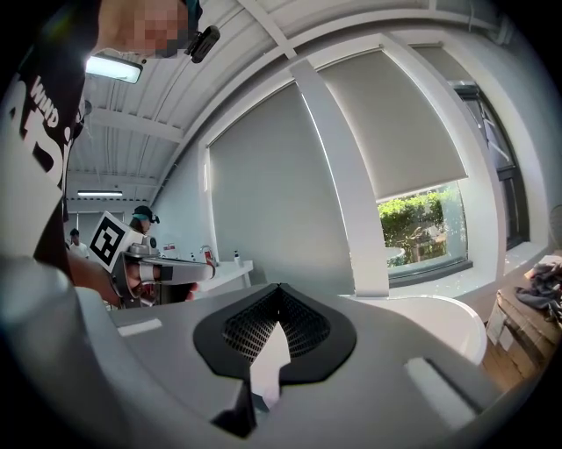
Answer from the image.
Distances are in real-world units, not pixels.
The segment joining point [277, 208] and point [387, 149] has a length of 37.6 inches.
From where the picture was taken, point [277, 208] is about 45.1 inches away.
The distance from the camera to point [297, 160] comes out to 40.9 inches.
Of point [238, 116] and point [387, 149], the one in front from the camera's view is point [387, 149].
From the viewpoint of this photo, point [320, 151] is 37.0 inches away.
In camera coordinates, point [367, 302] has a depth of 23.8 inches.
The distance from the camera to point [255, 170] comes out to 49.9 inches.
